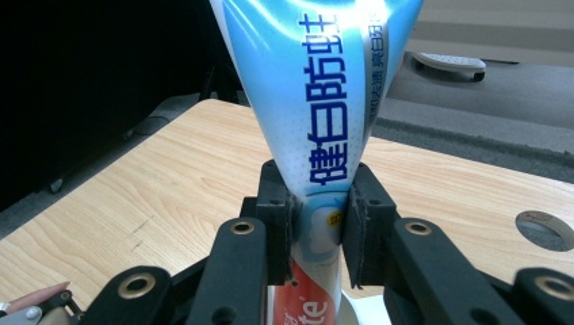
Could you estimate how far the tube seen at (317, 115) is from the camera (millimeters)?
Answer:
71 millimeters
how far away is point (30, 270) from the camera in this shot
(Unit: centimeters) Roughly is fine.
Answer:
32 centimeters
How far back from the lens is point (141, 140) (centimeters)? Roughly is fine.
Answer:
154 centimeters
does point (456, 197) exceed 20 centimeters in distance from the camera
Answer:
yes
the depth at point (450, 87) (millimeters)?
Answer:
1631 millimeters
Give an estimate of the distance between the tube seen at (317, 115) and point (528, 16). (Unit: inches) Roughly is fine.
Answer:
54 inches
